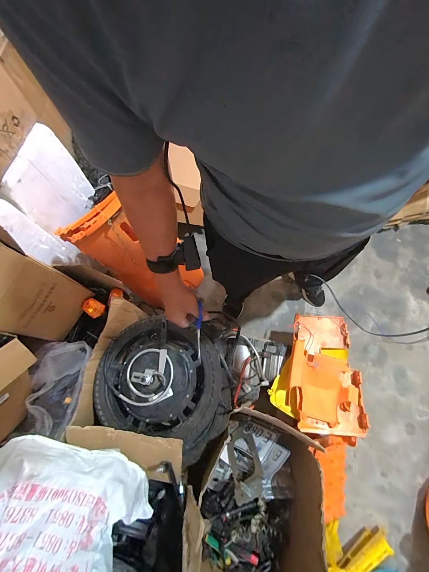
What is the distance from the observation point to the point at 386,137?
0.687 feet

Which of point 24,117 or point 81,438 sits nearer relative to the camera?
point 81,438

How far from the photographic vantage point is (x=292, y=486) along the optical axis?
0.849 meters

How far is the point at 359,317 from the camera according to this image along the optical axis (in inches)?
48.91

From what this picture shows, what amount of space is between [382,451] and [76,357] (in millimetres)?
1311

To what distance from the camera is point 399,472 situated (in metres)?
1.037

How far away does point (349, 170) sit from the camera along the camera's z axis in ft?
0.751

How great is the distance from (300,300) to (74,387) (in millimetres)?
1039

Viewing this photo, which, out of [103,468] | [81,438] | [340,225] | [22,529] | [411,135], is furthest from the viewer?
[81,438]

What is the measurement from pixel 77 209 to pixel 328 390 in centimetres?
116.5

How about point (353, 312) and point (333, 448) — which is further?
point (353, 312)

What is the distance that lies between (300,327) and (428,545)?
100.9 centimetres

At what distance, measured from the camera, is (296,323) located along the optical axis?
974mm

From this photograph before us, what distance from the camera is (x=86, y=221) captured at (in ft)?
2.299

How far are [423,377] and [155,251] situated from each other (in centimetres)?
138.9

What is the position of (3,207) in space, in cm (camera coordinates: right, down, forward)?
(-59.9, -22.2, 69.4)

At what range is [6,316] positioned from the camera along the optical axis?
22.99 inches

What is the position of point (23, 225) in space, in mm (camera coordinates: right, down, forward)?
(-585, -186, 747)

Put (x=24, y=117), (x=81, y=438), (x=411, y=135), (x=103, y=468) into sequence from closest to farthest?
(x=411, y=135), (x=103, y=468), (x=81, y=438), (x=24, y=117)

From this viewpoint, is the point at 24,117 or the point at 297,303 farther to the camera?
the point at 297,303

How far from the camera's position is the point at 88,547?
0.454m

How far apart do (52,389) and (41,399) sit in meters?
0.033

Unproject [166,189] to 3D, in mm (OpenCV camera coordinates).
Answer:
(-75, -151, 384)
